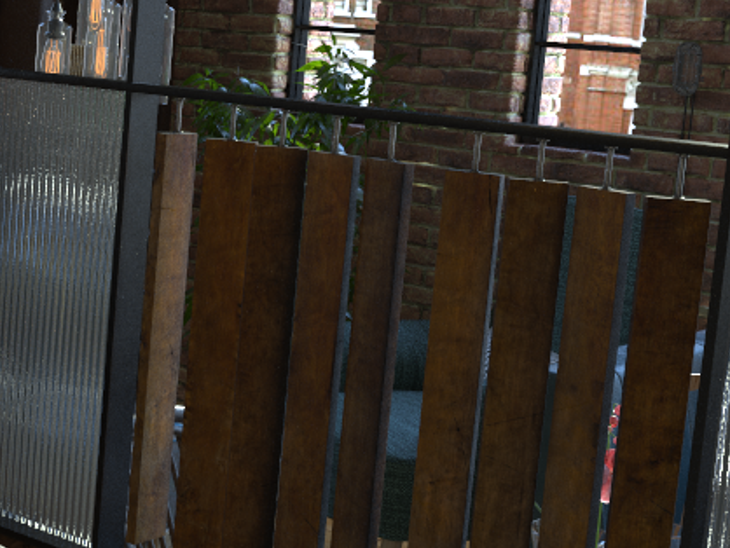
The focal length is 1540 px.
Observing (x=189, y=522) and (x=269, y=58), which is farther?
(x=269, y=58)

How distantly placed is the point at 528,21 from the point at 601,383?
11.6 ft

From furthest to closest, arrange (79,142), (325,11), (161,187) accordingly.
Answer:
1. (325,11)
2. (79,142)
3. (161,187)

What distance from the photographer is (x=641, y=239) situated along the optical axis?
58.7 inches

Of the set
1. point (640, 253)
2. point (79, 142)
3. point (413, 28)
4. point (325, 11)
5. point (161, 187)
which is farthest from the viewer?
point (325, 11)

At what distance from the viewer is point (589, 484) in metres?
1.54

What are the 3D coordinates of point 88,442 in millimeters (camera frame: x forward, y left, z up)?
(1936, 350, -214)

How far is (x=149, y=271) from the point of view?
5.94 ft

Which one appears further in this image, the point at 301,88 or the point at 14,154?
the point at 301,88

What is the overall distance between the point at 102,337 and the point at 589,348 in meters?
0.66

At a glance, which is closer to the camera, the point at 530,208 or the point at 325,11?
the point at 530,208

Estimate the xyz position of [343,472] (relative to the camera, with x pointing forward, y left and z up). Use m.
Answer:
(1.72, 0.03, -0.22)

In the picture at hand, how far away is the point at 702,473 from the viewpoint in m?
1.48

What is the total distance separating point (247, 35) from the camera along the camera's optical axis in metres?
5.43

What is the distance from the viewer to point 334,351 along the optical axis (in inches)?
67.0

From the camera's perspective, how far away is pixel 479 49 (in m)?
4.96

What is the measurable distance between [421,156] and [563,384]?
3.56m

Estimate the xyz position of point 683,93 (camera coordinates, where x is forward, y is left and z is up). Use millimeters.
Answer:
(4580, -909, 525)

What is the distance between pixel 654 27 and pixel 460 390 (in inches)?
127

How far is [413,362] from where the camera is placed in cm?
462

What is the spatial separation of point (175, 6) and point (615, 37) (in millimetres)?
1555

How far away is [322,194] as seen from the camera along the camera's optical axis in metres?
1.70
